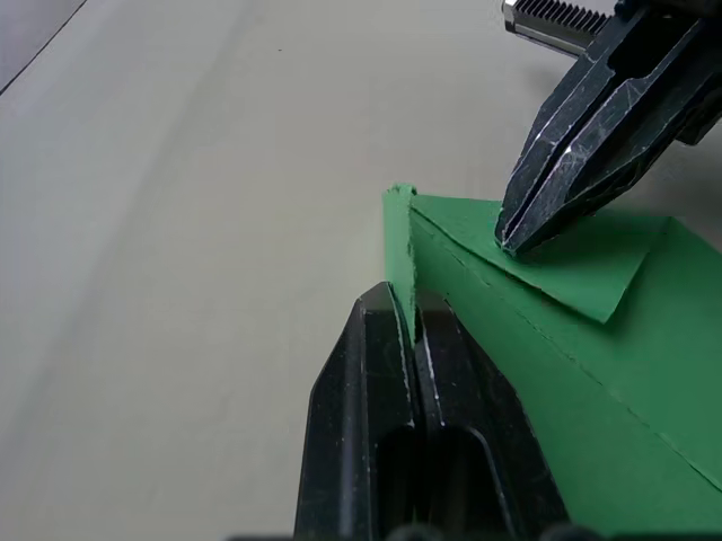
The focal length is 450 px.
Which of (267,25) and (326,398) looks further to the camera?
(267,25)

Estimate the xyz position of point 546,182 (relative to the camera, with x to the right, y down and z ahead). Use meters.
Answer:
(0.046, -0.022, 0.111)

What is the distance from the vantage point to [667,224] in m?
0.135

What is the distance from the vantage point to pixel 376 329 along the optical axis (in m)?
0.073

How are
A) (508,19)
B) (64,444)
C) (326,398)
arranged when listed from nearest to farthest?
(326,398)
(64,444)
(508,19)

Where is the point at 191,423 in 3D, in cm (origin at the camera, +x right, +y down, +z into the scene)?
(-3.9, 3.5, 10.1)

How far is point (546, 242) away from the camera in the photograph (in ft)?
0.416

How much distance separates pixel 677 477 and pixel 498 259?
2.45 inches

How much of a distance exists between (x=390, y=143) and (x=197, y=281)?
0.081m

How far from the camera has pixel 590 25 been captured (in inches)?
5.89

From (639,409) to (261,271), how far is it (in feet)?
0.330

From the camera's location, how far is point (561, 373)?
10.3 centimetres

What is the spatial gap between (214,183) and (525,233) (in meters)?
0.096

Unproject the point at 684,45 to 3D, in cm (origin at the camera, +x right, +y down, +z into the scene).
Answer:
(7.6, -5.3, 10.4)

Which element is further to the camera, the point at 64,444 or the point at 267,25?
the point at 267,25

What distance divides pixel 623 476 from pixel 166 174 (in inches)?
5.92

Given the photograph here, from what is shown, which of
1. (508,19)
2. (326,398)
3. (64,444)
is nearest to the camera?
(326,398)

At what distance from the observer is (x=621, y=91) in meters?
0.106

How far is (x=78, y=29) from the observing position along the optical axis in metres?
0.188

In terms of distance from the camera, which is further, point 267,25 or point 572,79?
point 267,25

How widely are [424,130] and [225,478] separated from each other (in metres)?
0.129

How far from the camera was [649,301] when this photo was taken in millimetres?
118

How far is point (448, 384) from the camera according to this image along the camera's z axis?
0.063 meters
